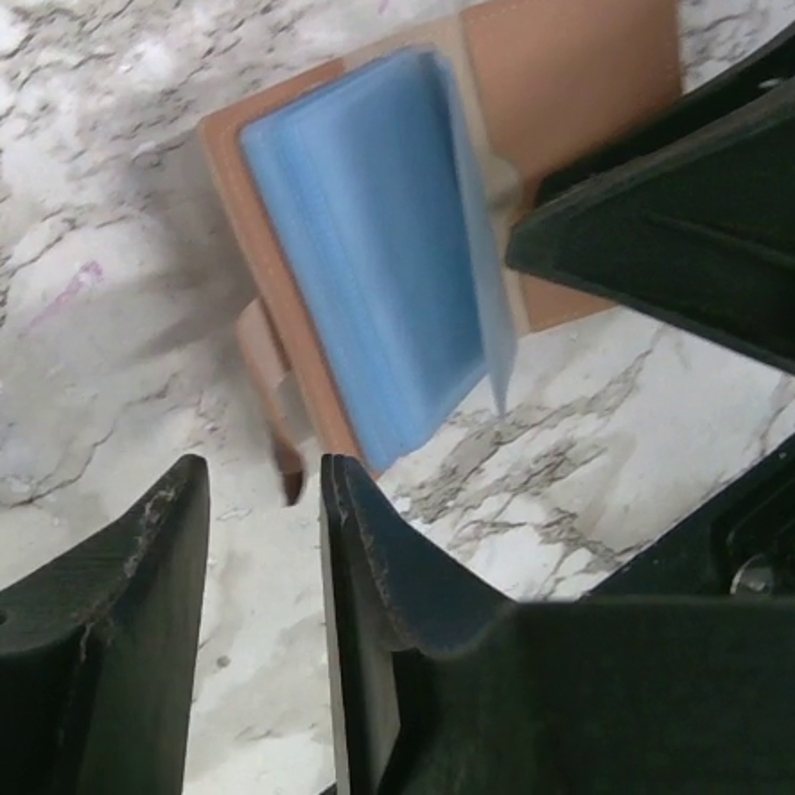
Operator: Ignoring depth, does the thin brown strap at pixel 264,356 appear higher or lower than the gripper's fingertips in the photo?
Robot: Higher.
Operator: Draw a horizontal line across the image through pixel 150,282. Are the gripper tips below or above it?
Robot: Below.
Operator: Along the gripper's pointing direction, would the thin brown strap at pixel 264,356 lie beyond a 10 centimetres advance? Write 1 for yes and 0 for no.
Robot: 0
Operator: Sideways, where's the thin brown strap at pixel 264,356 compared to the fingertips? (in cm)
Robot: Left by 0.3 centimetres.
